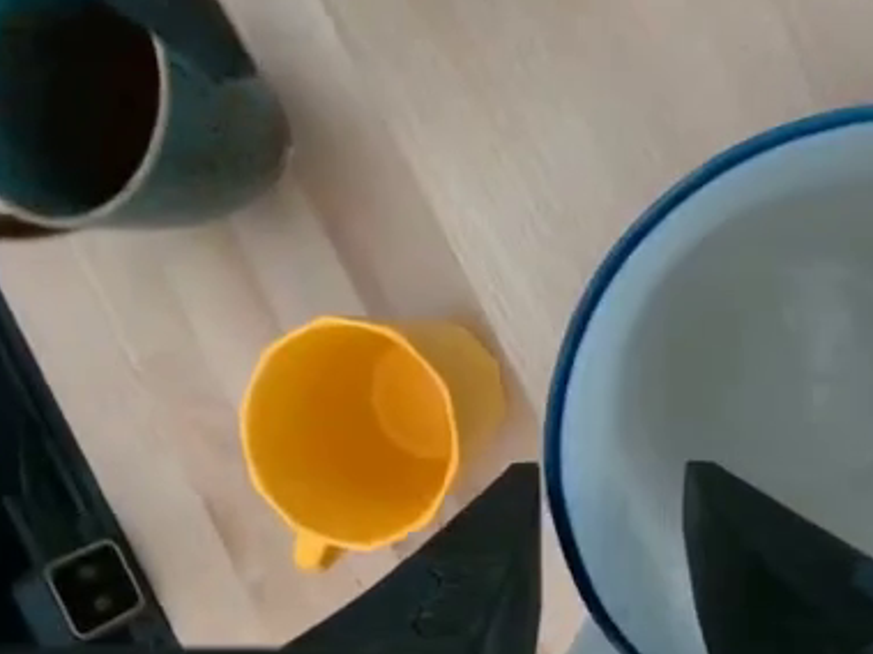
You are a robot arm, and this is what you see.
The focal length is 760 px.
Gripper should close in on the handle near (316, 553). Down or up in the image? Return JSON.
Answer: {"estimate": "down"}
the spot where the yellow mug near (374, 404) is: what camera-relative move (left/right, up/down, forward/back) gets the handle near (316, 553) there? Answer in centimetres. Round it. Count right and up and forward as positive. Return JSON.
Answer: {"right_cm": 1, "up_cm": 6, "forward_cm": 6}
